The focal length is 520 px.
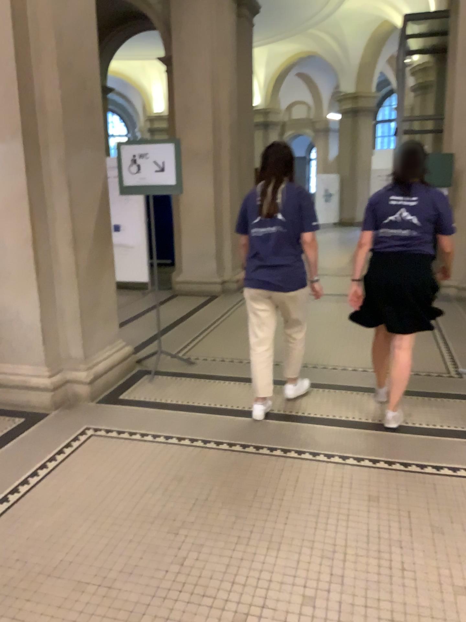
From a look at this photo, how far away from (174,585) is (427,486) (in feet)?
4.36

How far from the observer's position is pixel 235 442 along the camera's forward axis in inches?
120

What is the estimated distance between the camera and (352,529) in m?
2.24

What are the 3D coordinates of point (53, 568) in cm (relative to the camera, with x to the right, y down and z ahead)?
(-70, 104, 205)

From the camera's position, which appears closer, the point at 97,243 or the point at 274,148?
the point at 274,148

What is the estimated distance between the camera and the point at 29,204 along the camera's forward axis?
3.42 m

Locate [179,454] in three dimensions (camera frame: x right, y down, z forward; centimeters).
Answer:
(-29, 84, 293)

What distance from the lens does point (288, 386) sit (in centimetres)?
360

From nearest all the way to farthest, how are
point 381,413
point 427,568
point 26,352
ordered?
point 427,568, point 381,413, point 26,352

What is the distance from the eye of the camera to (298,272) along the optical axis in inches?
124

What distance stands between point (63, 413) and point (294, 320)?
1665 mm

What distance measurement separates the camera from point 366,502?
243 centimetres

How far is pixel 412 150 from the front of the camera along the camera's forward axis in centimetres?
300

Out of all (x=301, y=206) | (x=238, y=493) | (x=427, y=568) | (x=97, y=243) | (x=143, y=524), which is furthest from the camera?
(x=97, y=243)

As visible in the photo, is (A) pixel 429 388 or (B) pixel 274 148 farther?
(A) pixel 429 388

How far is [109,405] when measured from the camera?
361cm

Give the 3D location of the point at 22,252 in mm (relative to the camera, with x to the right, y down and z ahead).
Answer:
(-1397, -342, 3473)

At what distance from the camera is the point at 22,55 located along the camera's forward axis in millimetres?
3258

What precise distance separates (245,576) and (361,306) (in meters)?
1.78

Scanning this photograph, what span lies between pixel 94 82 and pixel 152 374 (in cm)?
223

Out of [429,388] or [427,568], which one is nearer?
[427,568]

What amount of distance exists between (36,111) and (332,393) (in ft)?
9.01

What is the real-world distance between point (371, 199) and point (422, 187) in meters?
0.29
